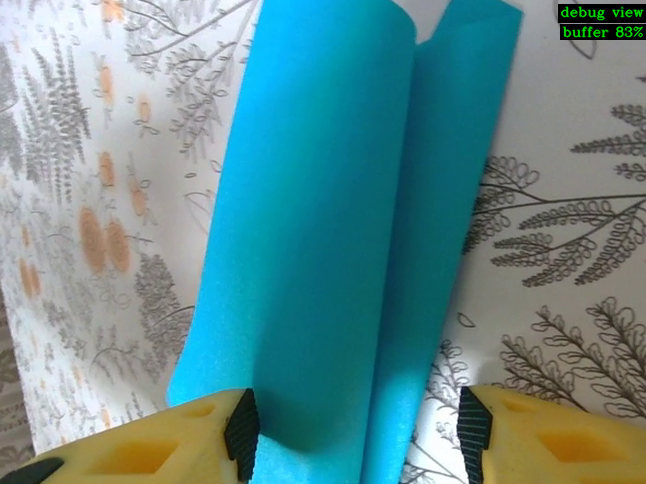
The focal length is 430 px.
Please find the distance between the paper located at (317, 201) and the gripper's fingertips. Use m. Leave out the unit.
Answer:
0.046
